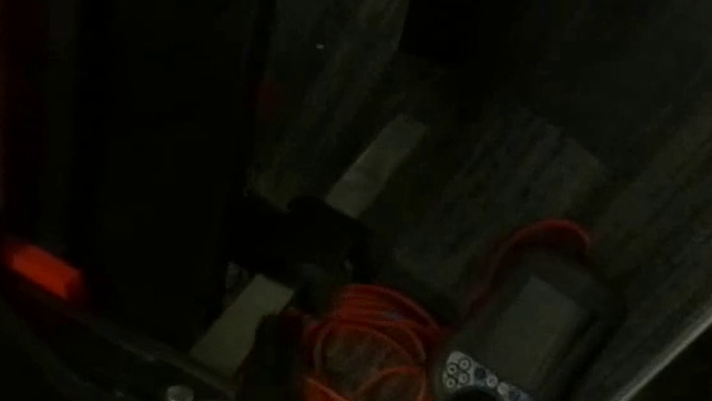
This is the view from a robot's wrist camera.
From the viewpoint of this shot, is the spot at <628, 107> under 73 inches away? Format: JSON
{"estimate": true}

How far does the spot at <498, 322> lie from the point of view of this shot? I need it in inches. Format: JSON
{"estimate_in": 46.8}

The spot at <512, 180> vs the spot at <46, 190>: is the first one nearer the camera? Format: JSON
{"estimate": false}

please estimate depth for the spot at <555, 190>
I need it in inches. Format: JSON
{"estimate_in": 45.0}

